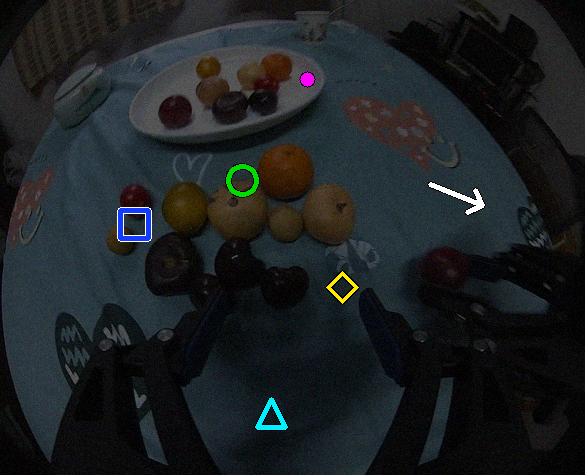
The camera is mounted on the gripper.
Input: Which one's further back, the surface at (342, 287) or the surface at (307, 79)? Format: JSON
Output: {"result": "surface at (307, 79)"}
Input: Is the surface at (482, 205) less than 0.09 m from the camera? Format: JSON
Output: {"result": false}
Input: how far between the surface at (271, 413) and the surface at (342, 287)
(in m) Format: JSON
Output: {"result_m": 0.106}
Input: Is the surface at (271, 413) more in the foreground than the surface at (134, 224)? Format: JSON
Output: {"result": true}
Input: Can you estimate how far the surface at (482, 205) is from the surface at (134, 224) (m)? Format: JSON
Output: {"result_m": 0.386}
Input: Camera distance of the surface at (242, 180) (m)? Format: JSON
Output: {"result_m": 0.159}
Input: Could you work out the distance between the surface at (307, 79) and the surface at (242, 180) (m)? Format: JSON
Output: {"result_m": 0.198}
